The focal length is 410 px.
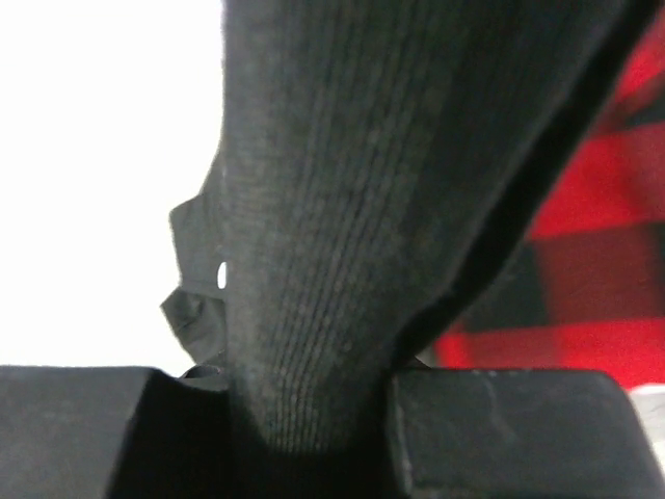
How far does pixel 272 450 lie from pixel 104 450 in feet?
0.129

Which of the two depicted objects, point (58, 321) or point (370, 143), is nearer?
point (370, 143)

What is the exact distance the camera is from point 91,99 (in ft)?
0.901

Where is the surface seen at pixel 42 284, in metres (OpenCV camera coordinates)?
(-0.230, 0.028, 0.310)

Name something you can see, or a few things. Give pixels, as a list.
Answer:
- red plaid shirt (592, 208)

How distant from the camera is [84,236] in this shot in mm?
300

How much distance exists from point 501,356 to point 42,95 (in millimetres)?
310

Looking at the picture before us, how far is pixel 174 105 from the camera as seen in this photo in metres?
0.283

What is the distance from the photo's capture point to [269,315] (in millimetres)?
61

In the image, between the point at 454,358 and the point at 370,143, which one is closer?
the point at 370,143

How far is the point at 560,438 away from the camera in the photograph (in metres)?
0.030

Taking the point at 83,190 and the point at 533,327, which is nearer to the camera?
the point at 533,327

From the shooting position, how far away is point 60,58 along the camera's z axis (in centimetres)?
23.2

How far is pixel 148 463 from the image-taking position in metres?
0.034

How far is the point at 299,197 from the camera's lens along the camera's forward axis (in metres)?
0.054

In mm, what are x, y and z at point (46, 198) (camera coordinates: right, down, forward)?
(-231, -39, 316)

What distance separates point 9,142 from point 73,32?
14.4 cm

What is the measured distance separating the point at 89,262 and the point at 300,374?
296 mm
